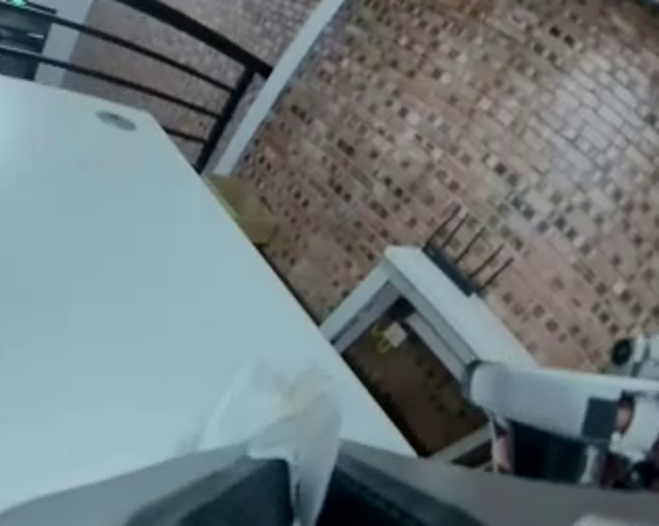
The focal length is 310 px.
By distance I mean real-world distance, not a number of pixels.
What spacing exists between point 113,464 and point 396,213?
54.74 inches

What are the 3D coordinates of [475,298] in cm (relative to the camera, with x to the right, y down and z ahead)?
(56.8, 13.2, 118.8)

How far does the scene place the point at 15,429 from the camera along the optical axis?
90 mm

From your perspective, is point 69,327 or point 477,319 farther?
point 477,319

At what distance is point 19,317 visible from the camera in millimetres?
127

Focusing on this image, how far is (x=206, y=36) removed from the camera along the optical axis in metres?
1.200

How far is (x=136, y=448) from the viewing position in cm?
12.7

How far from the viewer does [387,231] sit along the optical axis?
142.6cm

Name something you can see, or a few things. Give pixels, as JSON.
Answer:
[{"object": "crumpled tissue", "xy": [290, 443]}]

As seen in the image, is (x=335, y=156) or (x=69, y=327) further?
(x=335, y=156)

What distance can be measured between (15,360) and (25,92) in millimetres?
415

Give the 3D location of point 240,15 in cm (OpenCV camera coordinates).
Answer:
(-54.0, -169.0, 176.5)

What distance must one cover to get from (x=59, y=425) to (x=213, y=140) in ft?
5.935

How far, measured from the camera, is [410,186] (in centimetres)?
136.5

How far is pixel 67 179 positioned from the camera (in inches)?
9.16

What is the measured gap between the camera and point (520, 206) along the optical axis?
1.171 metres

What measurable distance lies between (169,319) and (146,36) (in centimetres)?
335.6

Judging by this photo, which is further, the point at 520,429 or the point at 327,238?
the point at 327,238
